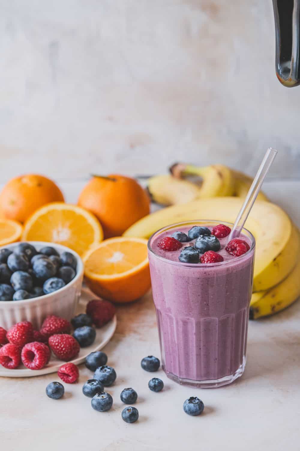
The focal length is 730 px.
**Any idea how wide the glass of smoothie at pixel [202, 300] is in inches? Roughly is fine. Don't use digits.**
Three inches.

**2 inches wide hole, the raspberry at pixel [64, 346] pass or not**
Yes.

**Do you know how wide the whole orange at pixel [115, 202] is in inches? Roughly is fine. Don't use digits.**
Three inches.

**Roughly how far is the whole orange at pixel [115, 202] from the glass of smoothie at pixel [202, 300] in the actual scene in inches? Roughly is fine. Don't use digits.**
Ten inches.

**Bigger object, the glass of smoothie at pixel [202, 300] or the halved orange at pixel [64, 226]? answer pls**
The glass of smoothie.

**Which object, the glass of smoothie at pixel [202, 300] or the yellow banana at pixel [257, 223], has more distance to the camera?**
The yellow banana.

